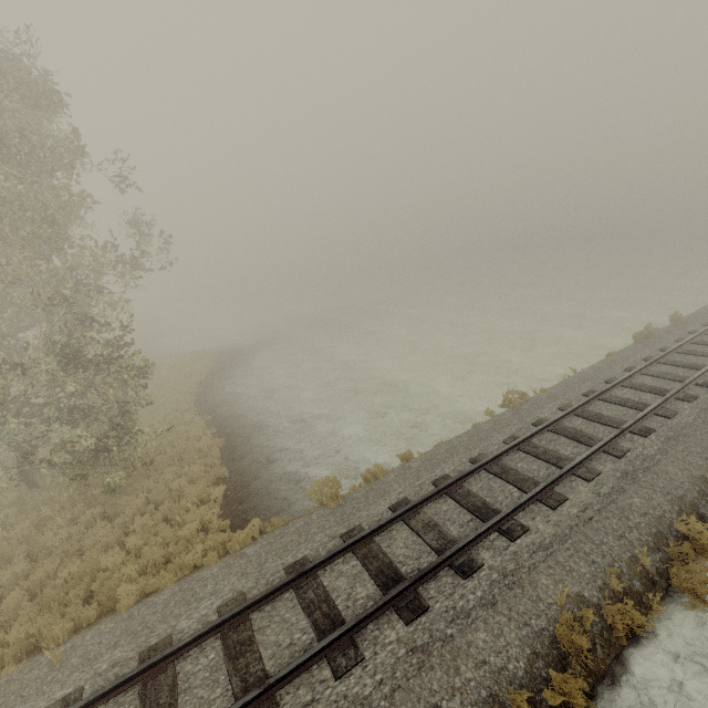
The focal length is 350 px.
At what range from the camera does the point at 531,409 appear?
41.0 feet

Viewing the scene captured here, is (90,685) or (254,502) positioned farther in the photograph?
(254,502)

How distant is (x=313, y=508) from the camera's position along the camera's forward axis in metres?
9.89

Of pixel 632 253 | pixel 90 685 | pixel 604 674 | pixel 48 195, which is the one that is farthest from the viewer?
pixel 632 253

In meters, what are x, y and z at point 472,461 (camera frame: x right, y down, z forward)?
(3.35, 3.04, 9.98)

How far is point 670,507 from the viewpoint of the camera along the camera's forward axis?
780 centimetres

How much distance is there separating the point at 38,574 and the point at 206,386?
1415 centimetres

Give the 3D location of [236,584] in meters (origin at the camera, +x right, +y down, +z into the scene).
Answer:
(-2.52, 4.94, 7.59)

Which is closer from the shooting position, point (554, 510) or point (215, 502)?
point (554, 510)

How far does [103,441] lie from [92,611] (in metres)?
5.08

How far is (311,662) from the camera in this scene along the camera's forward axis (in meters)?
5.80

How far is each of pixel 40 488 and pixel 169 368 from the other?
14.9m

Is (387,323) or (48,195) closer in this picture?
(48,195)

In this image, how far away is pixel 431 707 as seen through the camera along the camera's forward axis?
17.0ft

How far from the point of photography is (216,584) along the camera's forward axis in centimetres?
777

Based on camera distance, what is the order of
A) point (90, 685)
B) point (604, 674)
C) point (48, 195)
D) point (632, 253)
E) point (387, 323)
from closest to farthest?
point (604, 674), point (90, 685), point (48, 195), point (387, 323), point (632, 253)

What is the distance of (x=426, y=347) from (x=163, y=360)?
21512 millimetres

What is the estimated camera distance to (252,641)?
20.6ft

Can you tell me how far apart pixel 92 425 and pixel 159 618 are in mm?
7606

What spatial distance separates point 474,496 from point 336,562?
12.0 ft

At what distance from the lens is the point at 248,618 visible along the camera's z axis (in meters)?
6.70
